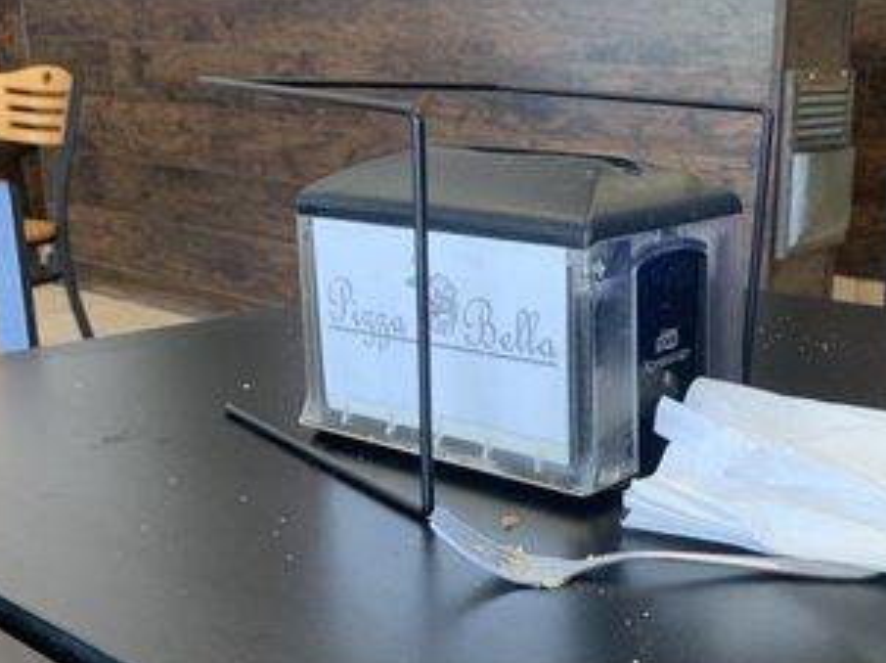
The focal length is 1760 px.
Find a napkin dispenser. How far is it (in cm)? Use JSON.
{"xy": [520, 306], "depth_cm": 68.6}
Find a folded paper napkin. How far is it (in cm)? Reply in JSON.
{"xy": [858, 485], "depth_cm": 66.5}
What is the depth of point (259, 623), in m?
0.627
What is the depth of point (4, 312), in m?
0.934
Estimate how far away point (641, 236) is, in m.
0.686
